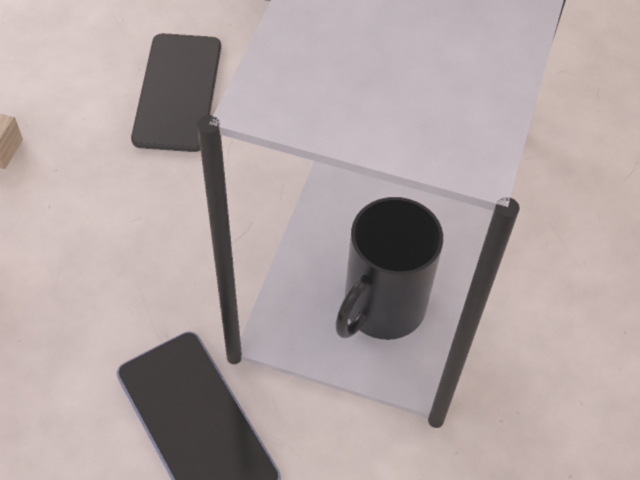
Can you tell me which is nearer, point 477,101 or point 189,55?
point 477,101

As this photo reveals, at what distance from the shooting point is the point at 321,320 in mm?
857

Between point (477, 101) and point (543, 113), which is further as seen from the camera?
point (543, 113)

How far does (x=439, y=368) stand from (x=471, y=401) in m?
0.039

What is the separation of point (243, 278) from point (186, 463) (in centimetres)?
18.3

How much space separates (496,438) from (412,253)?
17.2 cm

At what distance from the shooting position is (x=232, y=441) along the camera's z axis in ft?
2.604

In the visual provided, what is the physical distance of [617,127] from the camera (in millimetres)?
994

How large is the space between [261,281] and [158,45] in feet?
1.004

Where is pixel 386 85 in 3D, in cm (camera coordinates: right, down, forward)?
(4.1, -9.5, 59.5)

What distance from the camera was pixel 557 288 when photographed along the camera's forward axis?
35.02 inches

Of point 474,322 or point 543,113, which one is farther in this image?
point 543,113

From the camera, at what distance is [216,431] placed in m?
0.798

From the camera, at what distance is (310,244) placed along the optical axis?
2.950 ft

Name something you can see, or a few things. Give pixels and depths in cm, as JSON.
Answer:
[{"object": "phone", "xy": [176, 91], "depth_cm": 99.4}]

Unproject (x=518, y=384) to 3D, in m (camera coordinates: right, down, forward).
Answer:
(0.172, 0.125, 0.837)

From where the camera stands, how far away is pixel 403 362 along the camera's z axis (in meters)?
0.837

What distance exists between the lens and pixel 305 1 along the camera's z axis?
0.632 m
